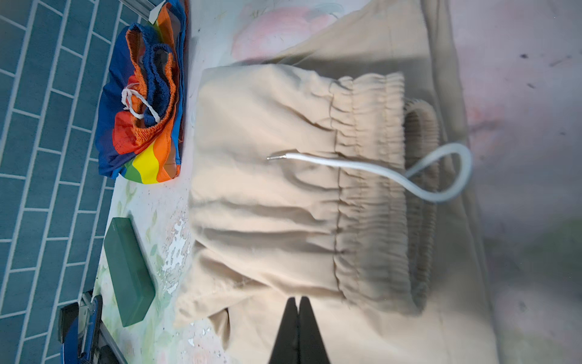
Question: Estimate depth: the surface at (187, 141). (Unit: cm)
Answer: 35.2 cm or so.

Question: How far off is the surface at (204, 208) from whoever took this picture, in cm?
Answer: The surface at (204, 208) sits about 20.1 cm away.

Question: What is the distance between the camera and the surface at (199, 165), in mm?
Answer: 211 mm or so.

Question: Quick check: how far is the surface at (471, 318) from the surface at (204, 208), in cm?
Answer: approx 21.7 cm

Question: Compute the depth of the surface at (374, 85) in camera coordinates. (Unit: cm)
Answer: The depth is 12.9 cm.

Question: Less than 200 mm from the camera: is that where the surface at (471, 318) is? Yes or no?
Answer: yes

